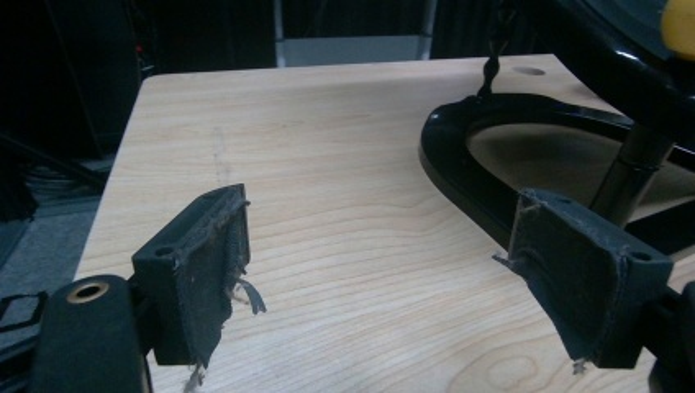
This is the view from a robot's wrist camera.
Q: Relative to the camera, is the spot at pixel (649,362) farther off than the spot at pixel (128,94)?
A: No.
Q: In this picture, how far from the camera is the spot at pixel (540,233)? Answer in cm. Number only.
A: 9
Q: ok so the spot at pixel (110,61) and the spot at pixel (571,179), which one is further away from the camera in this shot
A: spot at pixel (110,61)
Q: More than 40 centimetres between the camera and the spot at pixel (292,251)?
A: No.
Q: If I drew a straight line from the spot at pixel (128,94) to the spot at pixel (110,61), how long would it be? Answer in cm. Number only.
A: 13
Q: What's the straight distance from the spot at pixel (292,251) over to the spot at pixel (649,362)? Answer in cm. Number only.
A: 18
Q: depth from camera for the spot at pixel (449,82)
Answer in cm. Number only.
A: 49
